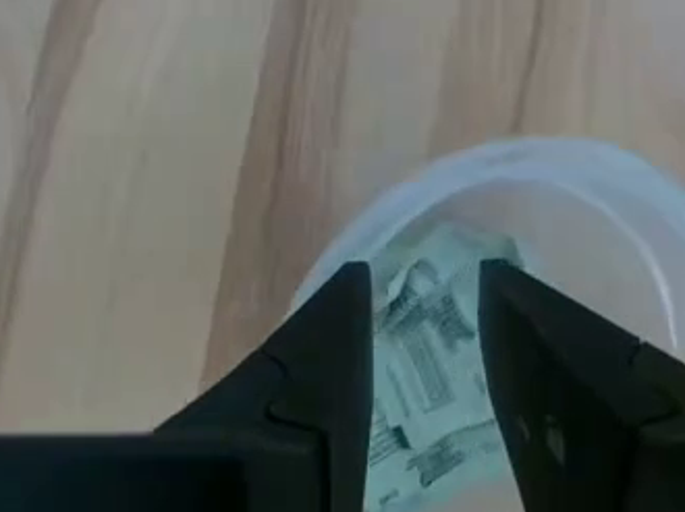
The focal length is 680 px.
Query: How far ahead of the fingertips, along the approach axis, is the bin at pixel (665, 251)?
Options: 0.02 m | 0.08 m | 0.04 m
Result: 0.08 m
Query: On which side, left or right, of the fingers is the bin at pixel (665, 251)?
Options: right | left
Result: right
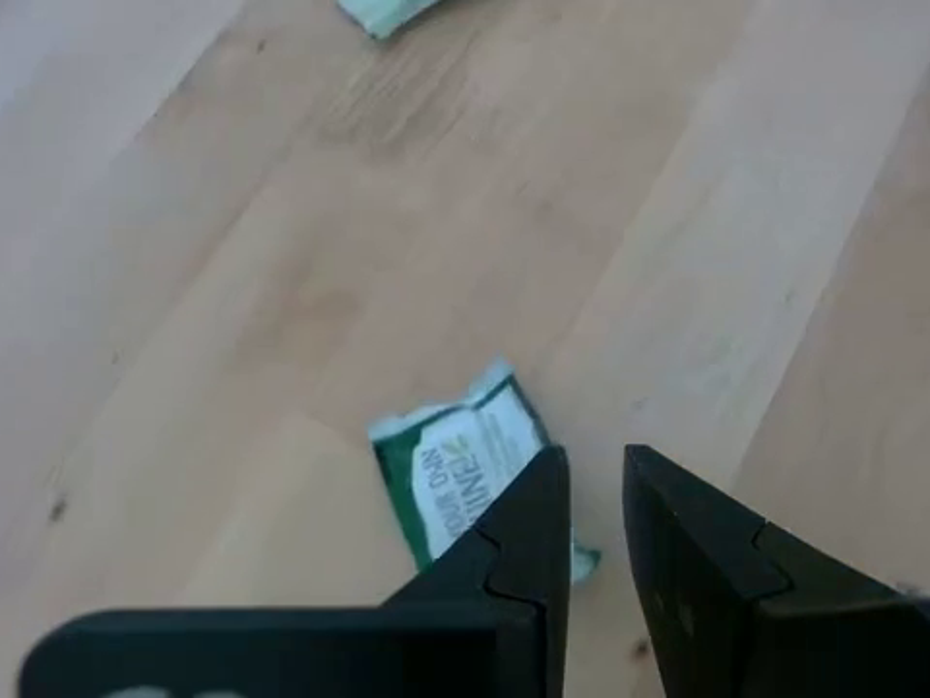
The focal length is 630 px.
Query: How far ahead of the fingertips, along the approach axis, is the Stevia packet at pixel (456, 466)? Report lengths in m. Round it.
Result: 0.02 m
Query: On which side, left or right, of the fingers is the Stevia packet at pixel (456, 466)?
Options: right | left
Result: left
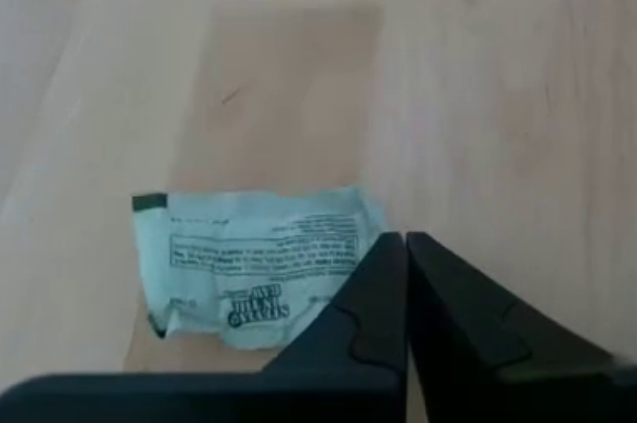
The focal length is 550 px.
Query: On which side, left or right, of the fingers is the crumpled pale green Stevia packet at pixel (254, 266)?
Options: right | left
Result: left
